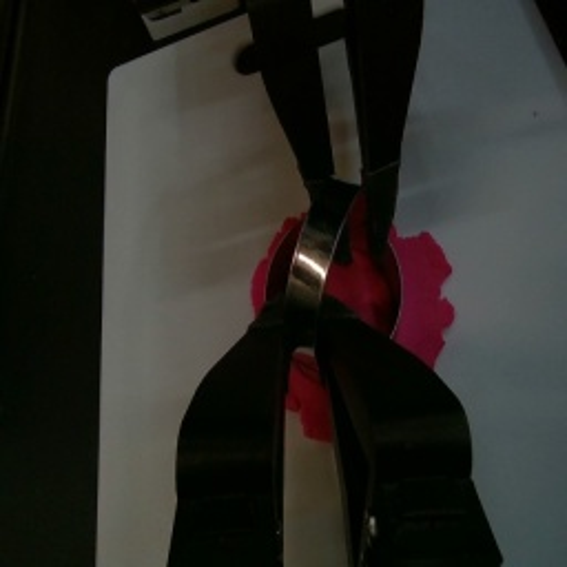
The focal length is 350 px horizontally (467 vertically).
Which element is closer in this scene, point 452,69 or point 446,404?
point 446,404

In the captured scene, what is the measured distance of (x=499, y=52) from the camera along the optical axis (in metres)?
0.21

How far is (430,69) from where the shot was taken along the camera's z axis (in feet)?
0.69

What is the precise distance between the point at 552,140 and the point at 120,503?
10.93 inches

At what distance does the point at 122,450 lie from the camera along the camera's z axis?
191 mm

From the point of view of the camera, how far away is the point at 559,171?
184mm

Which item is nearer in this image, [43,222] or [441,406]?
[441,406]

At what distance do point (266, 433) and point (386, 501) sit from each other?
26 mm

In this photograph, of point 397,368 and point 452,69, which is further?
point 452,69

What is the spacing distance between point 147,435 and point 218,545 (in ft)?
0.47

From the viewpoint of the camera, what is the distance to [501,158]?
0.625ft

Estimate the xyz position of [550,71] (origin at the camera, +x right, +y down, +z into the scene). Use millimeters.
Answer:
(154, -91, 198)

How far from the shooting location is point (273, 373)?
92mm

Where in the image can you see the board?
(191, 266)

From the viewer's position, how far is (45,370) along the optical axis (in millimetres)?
208

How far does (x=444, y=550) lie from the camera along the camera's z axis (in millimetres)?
62

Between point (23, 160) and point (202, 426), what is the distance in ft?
0.84

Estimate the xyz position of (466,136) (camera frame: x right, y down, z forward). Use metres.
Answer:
(0.105, -0.063, 0.197)
